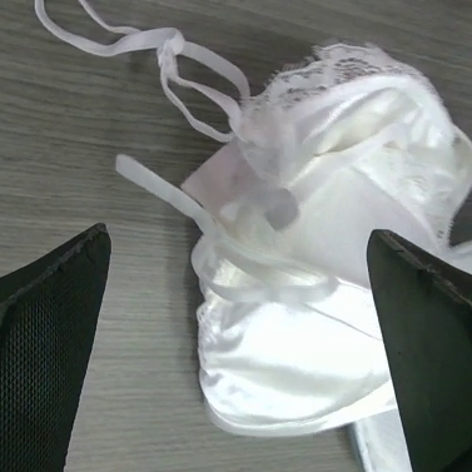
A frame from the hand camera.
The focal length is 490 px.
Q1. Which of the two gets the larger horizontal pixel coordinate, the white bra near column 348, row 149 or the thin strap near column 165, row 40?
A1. the white bra

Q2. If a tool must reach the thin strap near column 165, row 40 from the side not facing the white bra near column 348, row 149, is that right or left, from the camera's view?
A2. left

